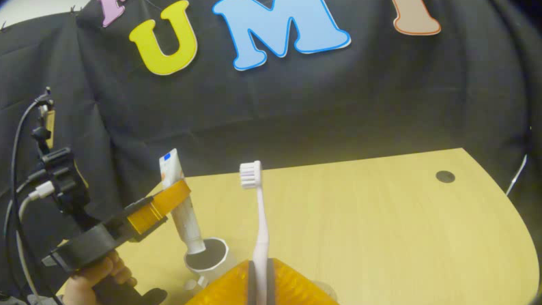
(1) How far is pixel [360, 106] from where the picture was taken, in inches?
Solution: 23.4
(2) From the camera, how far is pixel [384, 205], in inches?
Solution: 18.5
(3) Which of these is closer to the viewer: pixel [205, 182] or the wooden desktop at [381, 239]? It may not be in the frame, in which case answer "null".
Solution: wooden desktop at [381, 239]
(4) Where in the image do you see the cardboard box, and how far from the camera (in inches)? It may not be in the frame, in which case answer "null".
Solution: null
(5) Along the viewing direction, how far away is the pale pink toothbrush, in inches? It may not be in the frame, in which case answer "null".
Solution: 5.5
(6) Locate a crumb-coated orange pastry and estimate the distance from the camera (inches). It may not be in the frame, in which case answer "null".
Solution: null
